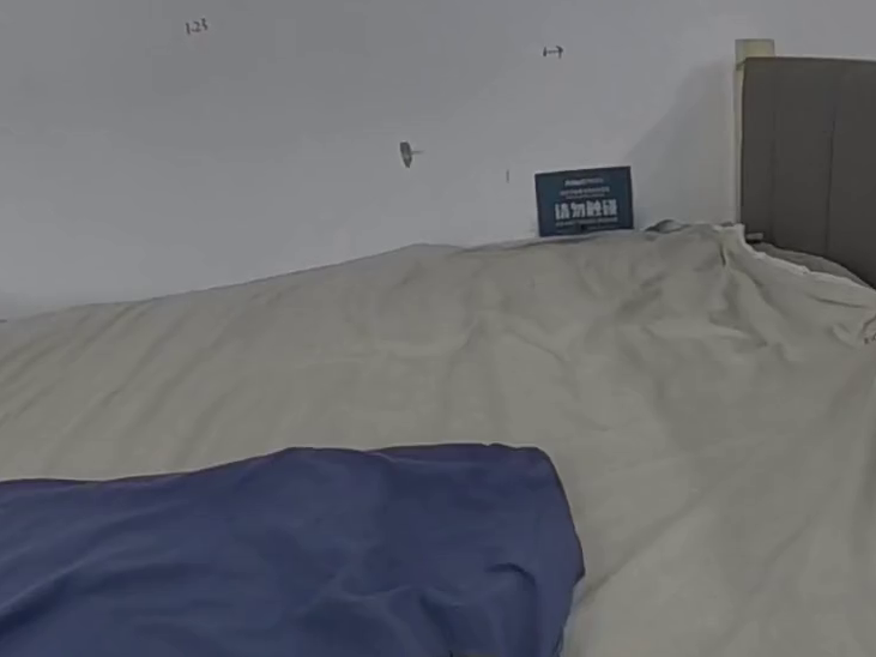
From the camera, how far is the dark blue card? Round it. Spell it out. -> forty-eight inches
